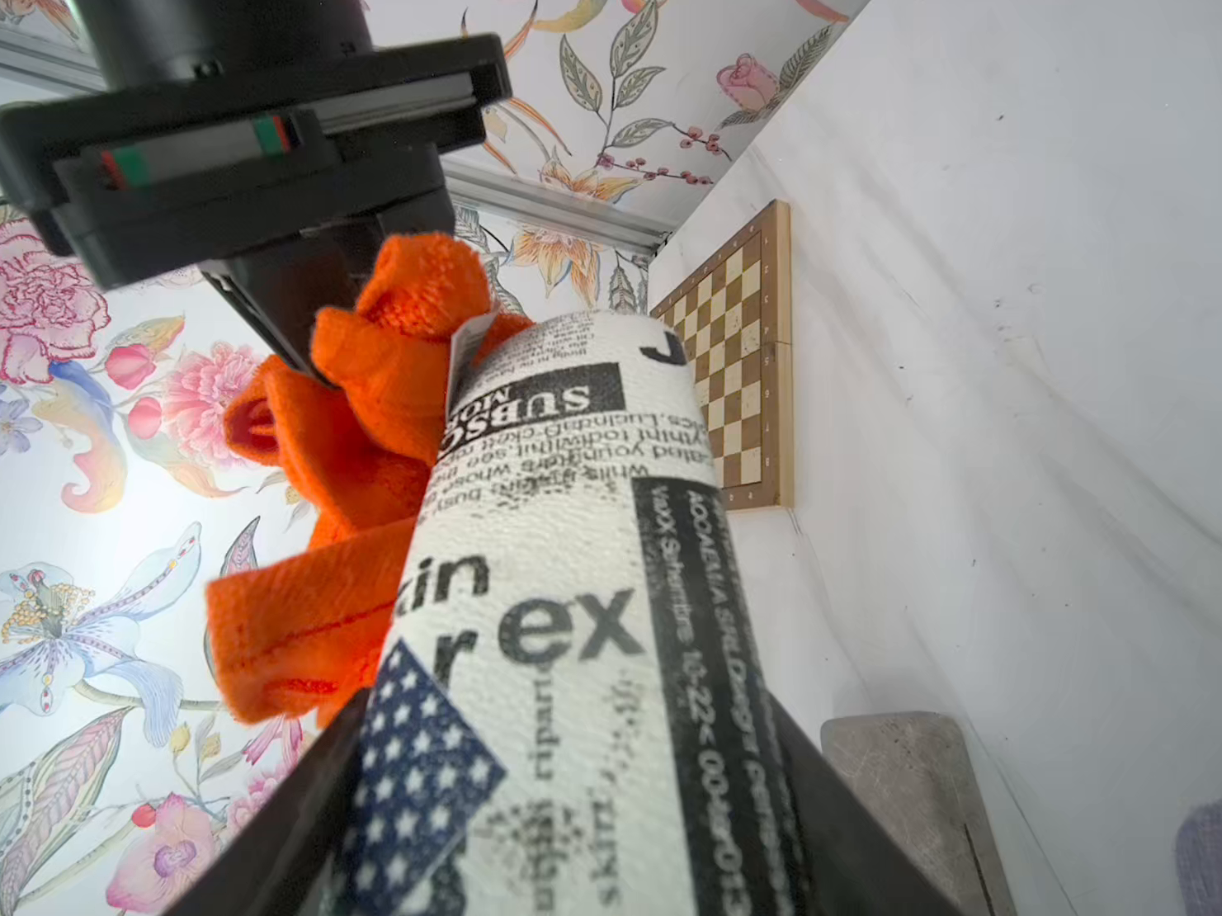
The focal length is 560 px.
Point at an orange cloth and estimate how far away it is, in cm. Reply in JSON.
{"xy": [298, 618], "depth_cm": 11.1}
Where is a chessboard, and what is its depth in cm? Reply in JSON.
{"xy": [727, 312], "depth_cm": 51.1}
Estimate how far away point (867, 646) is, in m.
0.328
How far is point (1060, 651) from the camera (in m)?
0.237
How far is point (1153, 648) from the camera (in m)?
0.209
